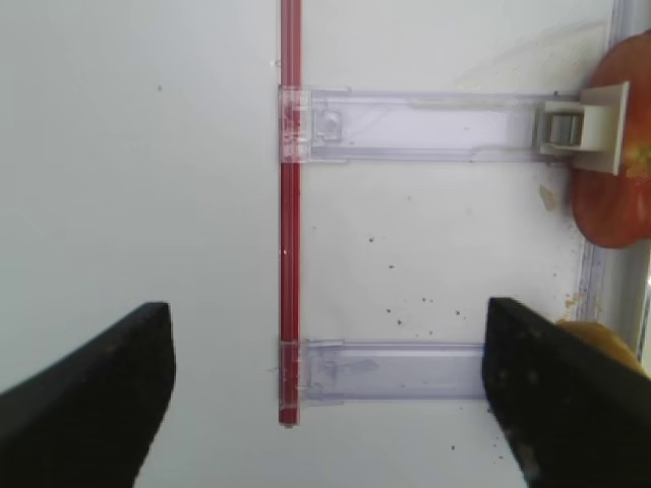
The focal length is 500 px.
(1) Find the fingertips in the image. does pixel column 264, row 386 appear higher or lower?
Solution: Lower.
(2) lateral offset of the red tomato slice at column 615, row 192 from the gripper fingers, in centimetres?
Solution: Right: 12.7 centimetres.
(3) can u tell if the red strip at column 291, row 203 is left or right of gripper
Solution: Left.
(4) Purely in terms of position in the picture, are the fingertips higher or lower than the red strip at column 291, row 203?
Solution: Lower.
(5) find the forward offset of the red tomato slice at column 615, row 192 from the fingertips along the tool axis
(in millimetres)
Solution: About 106 millimetres.
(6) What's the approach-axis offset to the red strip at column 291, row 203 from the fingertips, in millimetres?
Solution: About 149 millimetres.
